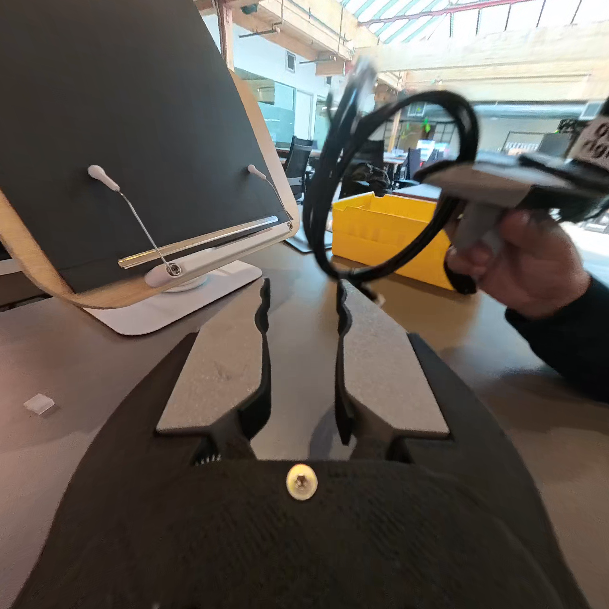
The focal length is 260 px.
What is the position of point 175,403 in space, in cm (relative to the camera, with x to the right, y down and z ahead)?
(-3.5, 2.7, 6.9)

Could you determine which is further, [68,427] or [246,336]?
[68,427]

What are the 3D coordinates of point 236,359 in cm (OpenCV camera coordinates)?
(-2.2, 1.8, 8.2)

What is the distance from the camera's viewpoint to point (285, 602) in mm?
37

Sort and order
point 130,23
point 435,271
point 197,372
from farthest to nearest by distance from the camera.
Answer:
point 435,271
point 130,23
point 197,372

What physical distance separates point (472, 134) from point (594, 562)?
0.841 feet

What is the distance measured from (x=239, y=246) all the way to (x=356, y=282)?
0.135 meters

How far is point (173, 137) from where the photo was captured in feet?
0.846

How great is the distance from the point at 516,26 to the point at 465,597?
7.917 m

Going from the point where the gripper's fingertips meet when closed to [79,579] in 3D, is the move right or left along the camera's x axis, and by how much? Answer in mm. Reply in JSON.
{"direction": "left", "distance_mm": 34}

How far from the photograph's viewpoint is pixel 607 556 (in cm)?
14.9

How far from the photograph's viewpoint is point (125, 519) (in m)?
0.045

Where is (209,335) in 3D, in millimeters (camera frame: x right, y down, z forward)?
(-34, 11, 92)

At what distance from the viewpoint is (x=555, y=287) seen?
0.223 meters

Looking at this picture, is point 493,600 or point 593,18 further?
point 593,18

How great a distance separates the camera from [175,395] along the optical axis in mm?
71

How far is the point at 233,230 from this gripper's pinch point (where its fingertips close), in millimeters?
175

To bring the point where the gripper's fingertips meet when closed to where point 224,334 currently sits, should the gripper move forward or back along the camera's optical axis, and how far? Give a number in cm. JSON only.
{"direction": "back", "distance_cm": 6.0}

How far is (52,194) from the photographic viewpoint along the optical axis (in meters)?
0.176

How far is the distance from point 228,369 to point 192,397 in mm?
13

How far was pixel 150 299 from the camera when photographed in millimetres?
335

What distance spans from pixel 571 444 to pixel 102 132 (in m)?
0.458

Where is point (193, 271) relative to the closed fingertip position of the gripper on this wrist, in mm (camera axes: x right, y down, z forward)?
(-101, -16, 80)

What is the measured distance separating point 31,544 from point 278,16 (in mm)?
7533

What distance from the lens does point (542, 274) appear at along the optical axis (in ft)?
0.715

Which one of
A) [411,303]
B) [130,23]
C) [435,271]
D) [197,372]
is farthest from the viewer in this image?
[435,271]

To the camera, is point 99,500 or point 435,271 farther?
point 435,271
